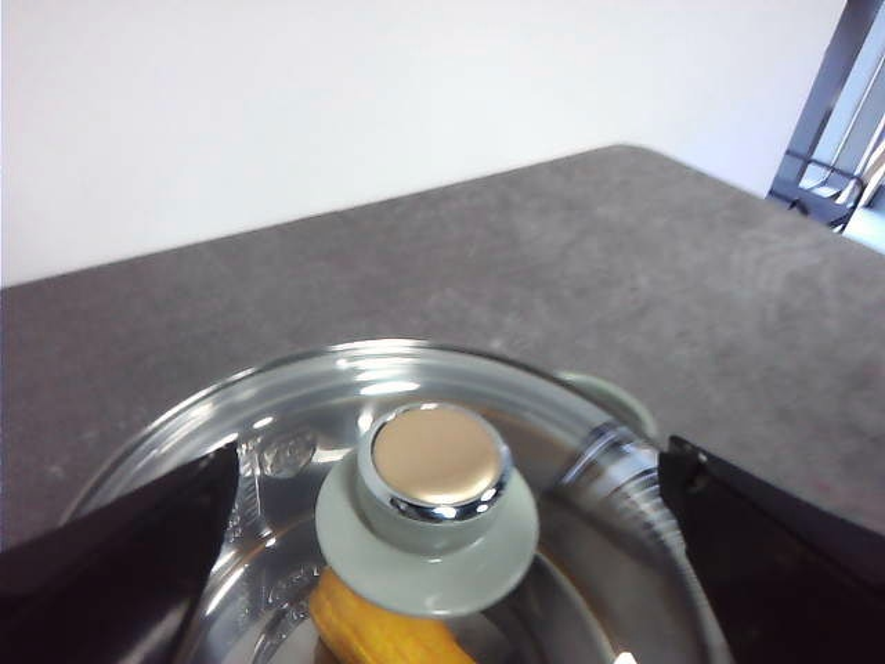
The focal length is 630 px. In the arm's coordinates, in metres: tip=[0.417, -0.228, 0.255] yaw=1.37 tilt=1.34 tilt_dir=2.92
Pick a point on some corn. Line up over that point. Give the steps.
Corn: pixel (380, 637)
Going straight down, the gripper lands: below the image
Error right in the image ≈ -0.016 m
Error up in the image ≈ 0.042 m
Image right, in the arm's axes = (cos(yaw), sin(yaw)) = (cos(1.37), sin(1.37)) = (0.199, 0.980)
Image up, in the arm's axes = (-sin(yaw), cos(yaw)) = (-0.980, 0.199)
Move = error right × image right + error up × image up = -0.016 × (0.199, 0.980) + 0.042 × (-0.980, 0.199) = (-0.044, -0.007) m
New position = tip + move = (0.417, -0.228) + (-0.044, -0.007) = (0.373, -0.235) m
Distance to move = √((-0.044)² + (-0.007)²) = 0.045 m
Lined up to begin with (within 0.02 m)? 0.045 ≥ 0.02, so no
